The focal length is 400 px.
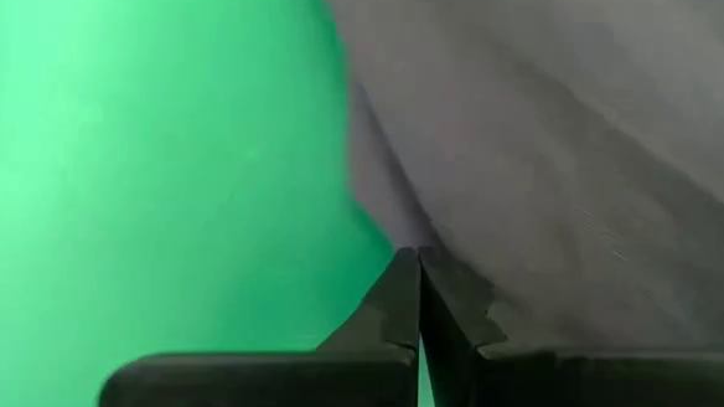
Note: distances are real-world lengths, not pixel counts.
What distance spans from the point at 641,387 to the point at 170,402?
0.04 metres

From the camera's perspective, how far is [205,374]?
3.5 cm

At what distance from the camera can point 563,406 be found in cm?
3.7

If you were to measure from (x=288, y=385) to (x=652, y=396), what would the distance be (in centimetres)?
3.2

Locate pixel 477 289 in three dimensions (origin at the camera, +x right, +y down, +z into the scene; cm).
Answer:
(2.3, 1.7, 7.8)

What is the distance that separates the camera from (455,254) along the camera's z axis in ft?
0.37

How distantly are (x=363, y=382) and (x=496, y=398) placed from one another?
0.03 meters

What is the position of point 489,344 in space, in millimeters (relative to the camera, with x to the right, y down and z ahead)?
(19, 21, 59)

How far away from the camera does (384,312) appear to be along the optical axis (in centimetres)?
6.9

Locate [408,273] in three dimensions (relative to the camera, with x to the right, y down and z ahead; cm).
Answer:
(1.0, 1.5, 8.7)

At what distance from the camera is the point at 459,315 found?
0.07 metres

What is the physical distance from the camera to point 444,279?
0.08 meters

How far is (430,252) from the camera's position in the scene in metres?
0.10

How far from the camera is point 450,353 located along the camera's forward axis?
0.07 metres

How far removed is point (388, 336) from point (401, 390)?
0.03 m

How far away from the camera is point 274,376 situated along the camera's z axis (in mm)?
34
